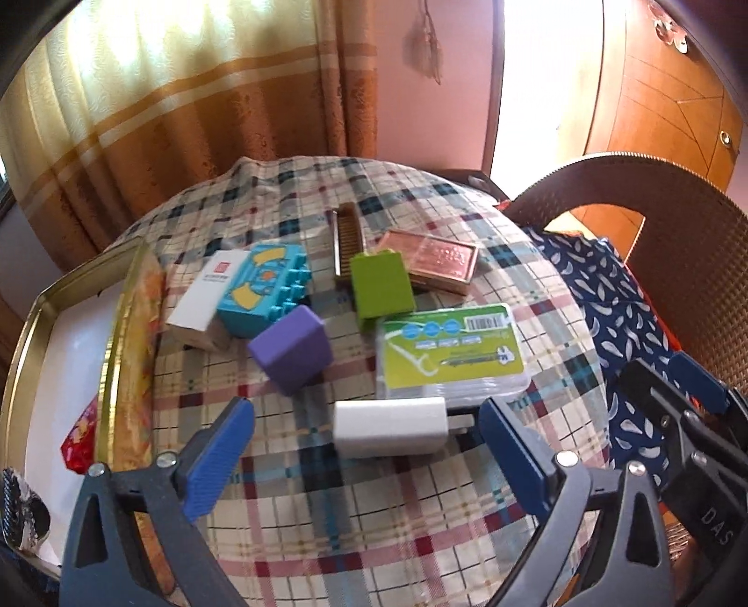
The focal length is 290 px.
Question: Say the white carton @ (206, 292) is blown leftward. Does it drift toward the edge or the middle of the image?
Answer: the edge

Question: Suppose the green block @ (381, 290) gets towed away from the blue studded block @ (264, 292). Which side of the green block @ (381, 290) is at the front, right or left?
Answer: right

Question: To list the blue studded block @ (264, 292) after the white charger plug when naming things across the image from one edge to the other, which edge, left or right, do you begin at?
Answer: right

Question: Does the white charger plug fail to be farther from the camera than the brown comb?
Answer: yes

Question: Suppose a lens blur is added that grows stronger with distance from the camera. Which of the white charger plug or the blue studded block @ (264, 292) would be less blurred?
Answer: the white charger plug

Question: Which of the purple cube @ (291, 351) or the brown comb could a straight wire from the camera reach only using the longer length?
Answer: the brown comb

